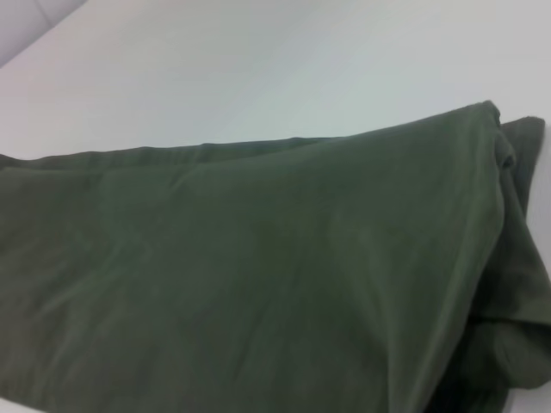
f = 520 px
From where the picture was taken, the spot at [408, 147] is about 0.349 m away.
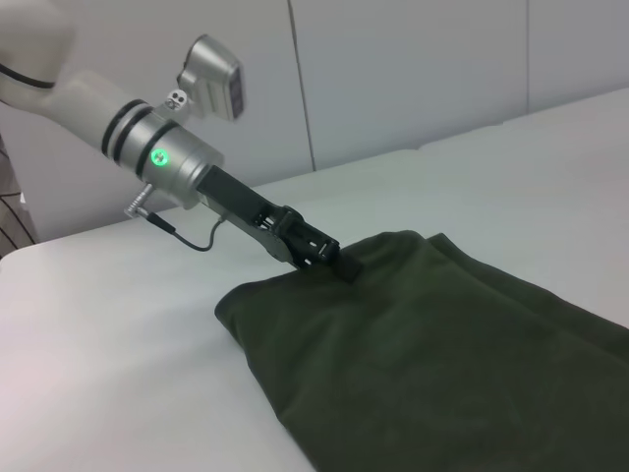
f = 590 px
From where the picture was taken, the spot at [251, 324] is about 0.502 m away.
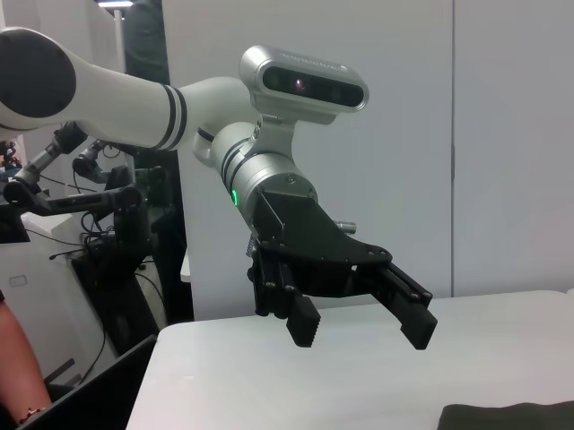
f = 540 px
From where the picture was taken, the spot at [409, 89] is about 0.759 m away.
